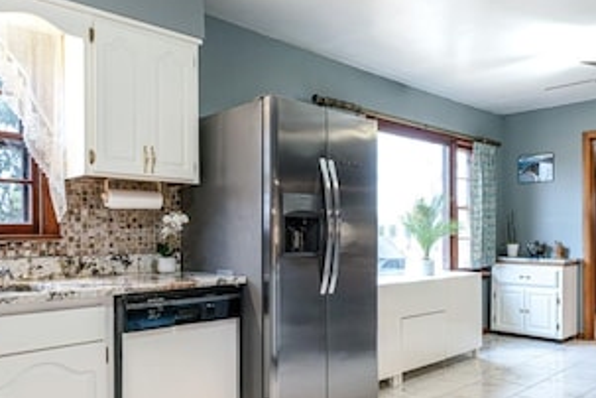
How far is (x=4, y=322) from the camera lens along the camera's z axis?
6.72ft

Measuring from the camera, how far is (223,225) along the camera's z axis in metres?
2.96

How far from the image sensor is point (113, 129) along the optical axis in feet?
8.86

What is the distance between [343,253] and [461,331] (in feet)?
6.88

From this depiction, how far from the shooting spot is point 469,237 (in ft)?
18.5

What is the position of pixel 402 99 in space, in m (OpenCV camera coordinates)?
(0.95, -0.88, 5.08)

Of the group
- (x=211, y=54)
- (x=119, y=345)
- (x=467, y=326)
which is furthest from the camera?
(x=467, y=326)

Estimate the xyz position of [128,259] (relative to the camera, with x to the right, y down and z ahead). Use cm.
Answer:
(-91, 33, 302)

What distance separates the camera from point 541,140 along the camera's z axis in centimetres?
597

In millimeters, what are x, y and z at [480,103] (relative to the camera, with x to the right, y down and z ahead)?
(1914, -977, 5817)

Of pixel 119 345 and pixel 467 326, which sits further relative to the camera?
pixel 467 326

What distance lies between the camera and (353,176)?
124 inches

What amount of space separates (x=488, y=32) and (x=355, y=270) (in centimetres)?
192

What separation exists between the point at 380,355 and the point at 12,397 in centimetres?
245

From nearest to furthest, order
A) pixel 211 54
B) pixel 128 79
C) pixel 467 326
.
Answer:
pixel 128 79 < pixel 211 54 < pixel 467 326

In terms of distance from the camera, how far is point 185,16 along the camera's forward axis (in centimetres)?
301

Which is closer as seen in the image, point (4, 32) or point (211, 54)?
point (4, 32)

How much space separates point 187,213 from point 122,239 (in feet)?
1.27

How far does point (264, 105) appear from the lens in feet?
9.04

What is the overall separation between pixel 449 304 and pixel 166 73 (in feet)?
9.54

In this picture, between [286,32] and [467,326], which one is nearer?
[286,32]

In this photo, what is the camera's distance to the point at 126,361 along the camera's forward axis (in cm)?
237

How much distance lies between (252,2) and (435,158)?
280 cm
